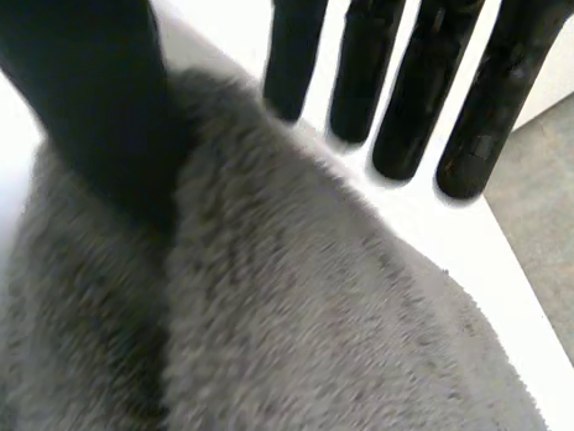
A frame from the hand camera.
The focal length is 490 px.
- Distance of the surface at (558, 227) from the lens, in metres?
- Roughly 0.736 m
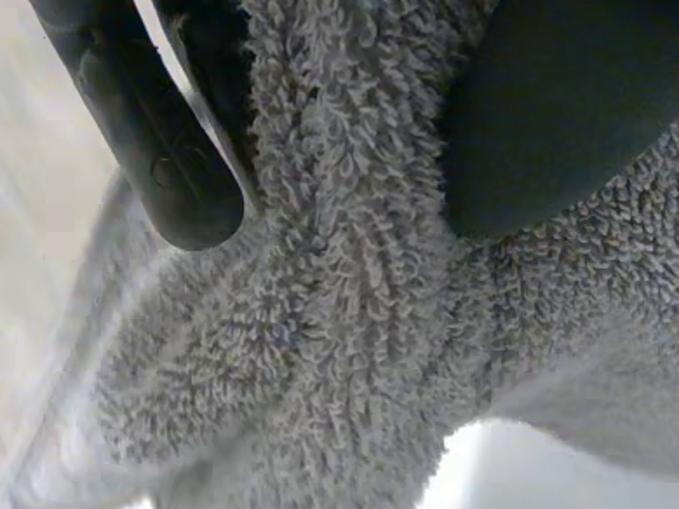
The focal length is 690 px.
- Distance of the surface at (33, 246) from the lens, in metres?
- Roughly 0.669 m
